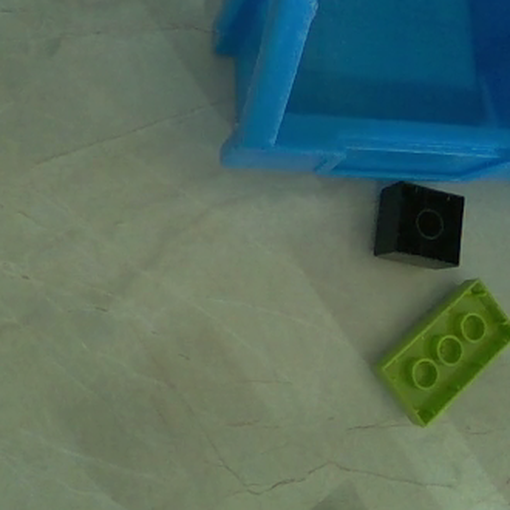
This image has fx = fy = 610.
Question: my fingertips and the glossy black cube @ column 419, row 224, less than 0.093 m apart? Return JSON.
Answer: {"answer": false}

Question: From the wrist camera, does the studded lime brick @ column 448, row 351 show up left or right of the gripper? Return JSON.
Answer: {"answer": "right"}

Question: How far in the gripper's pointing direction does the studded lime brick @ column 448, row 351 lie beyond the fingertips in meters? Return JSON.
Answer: {"answer_m": 0.141}

